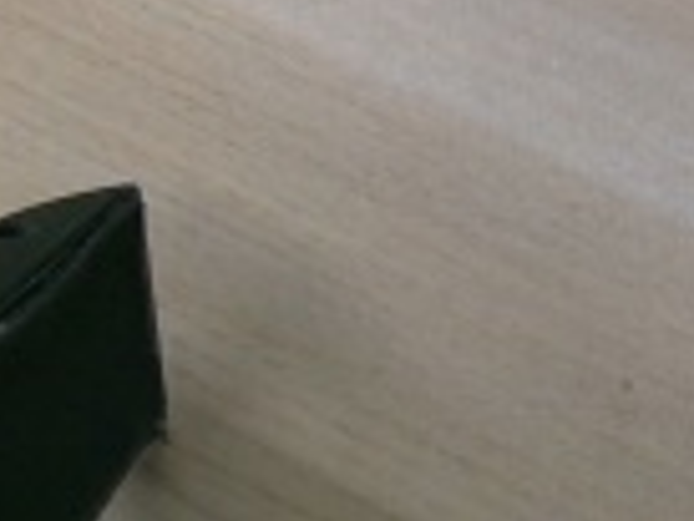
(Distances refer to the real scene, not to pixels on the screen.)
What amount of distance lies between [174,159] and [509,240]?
0.115ft

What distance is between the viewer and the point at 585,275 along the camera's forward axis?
105 millimetres

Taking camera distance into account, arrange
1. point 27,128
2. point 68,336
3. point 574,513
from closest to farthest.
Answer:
1. point 68,336
2. point 574,513
3. point 27,128

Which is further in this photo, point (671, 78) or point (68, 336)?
point (671, 78)

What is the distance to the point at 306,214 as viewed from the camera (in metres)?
0.112

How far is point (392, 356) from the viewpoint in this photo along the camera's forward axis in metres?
0.106

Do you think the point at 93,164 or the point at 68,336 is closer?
the point at 68,336

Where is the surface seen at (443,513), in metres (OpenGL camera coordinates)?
(0.009, -0.022, -0.101)

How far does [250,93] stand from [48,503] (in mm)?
53

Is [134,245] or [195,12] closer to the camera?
[134,245]

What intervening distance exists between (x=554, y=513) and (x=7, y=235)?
2.02 inches

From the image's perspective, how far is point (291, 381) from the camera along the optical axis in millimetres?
107

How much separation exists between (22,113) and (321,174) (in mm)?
32

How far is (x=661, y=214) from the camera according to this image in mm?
105

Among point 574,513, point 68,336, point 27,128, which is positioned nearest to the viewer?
point 68,336

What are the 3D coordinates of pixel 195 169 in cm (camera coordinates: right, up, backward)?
(-1.5, 0.9, -11.5)

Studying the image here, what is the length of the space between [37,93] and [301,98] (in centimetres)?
2.7

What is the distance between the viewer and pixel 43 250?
78 mm

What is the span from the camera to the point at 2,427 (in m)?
0.071

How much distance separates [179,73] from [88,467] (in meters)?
0.051

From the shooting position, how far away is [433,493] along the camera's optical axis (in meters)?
0.102

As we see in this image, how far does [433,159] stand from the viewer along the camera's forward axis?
4.37 inches

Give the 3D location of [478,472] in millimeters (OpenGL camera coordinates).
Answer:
(12, -19, -101)
